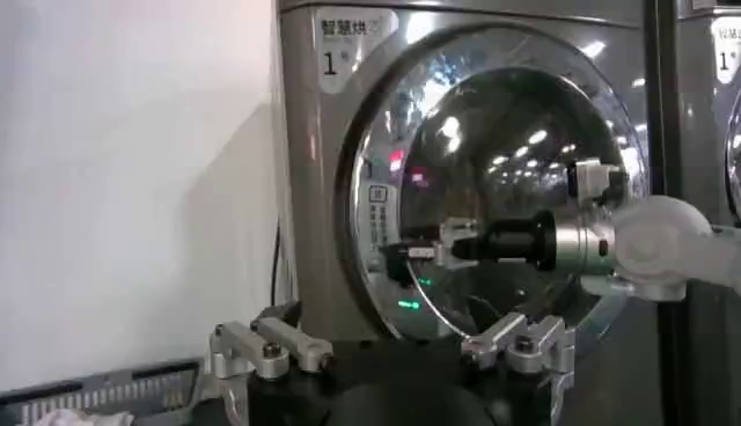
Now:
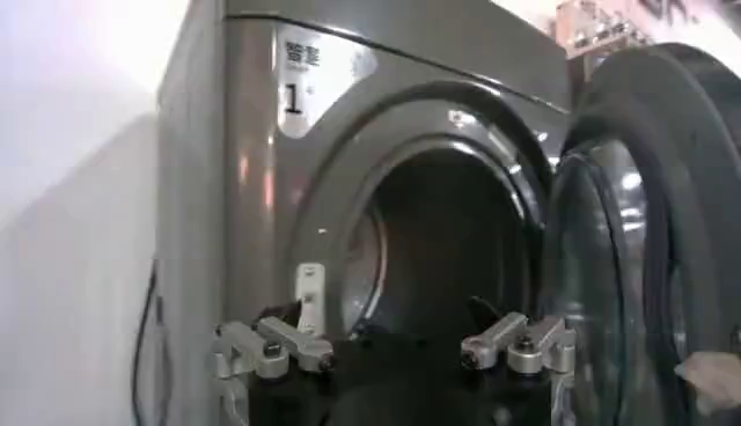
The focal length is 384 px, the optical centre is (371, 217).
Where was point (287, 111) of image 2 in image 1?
[326, 74]
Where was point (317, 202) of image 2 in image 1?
[357, 141]
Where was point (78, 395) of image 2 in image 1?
[237, 311]
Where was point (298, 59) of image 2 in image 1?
[331, 32]
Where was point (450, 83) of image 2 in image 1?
[477, 24]
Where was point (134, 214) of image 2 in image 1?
[262, 179]
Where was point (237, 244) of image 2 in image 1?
[300, 176]
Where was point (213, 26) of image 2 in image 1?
[276, 21]
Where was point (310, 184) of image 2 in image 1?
[350, 128]
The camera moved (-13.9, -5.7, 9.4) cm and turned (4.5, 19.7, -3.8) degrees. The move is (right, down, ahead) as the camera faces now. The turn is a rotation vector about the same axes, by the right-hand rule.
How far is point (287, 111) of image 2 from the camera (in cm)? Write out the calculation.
In image 1: (326, 74)
Lens distortion: small
Without the rotation = (326, 74) rotated by (-4.5, -19.7, 3.8) degrees = (194, 88)
Parallax in x = 194 - 287 = -93 px
Pixels from centre = 194 - 371 = -177 px
Depth = (focal length · move right - pixels from centre · move ahead) / parallax = (384 · (-13.9) - (-177) · 9.4) / (-93) = (-5337.6 - (-1663.8)) / (-93) = -3673.8 / (-93) = 39.5 cm
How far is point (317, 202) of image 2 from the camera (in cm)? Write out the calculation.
In image 1: (357, 141)
Lens distortion: small
Without the rotation = (357, 141) rotated by (-4.5, -19.7, 3.8) degrees = (223, 162)
Parallax in x = 223 - 317 = -94 px
Pixels from centre = 223 - 371 = -148 px
Depth = (focal length · move right - pixels from centre · move ahead) / parallax = (384 · (-13.9) - (-148) · 9.4) / (-94) = (-5337.6 - (-1391.2)) / (-94) = -3946.4 / (-94) = 42.0 cm
